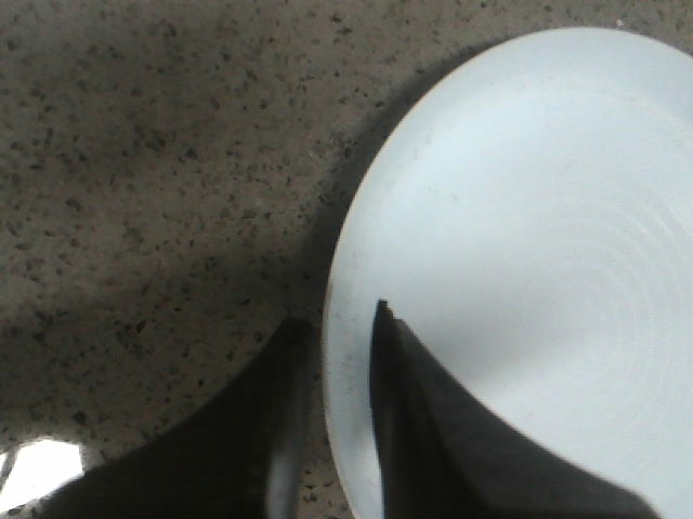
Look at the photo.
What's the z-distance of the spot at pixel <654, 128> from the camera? ~177 mm
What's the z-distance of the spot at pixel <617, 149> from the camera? ~177 mm
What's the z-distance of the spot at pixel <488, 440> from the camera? ~73 mm
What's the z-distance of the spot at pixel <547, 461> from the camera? ~68 mm
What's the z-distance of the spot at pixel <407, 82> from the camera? ~160 mm
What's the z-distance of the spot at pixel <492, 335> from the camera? ~162 mm
